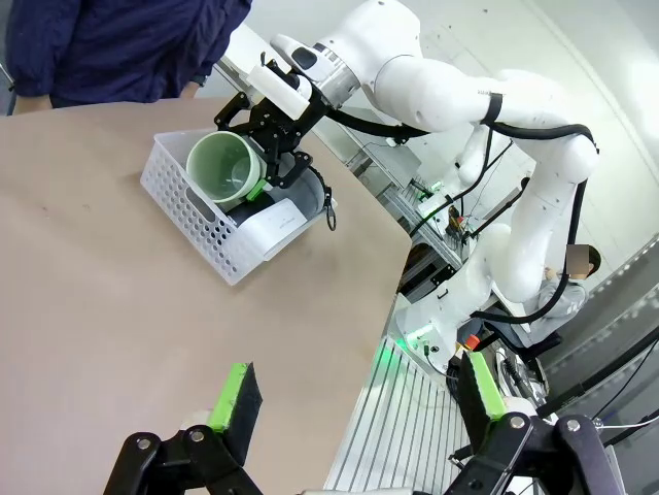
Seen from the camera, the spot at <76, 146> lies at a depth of 41 centimeters.
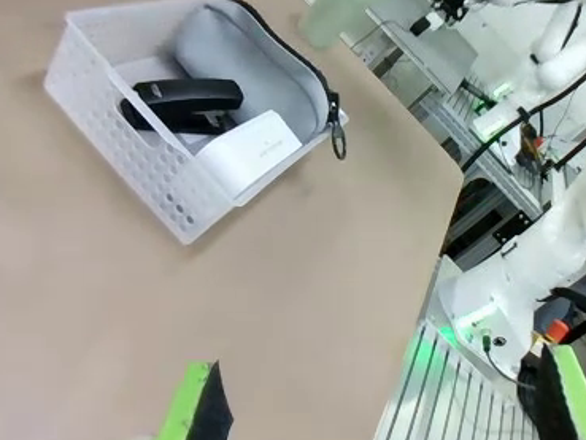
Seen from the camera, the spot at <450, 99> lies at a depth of 191 centimeters.
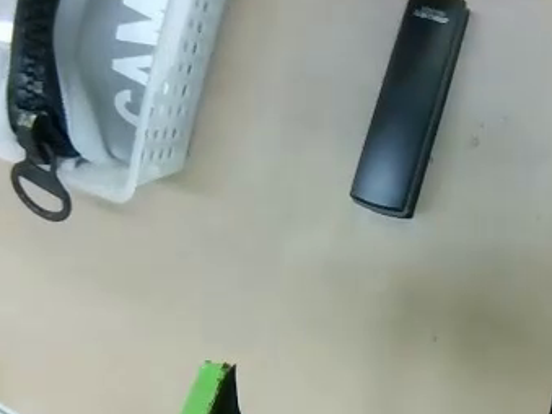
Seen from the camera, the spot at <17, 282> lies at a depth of 41 centimeters.
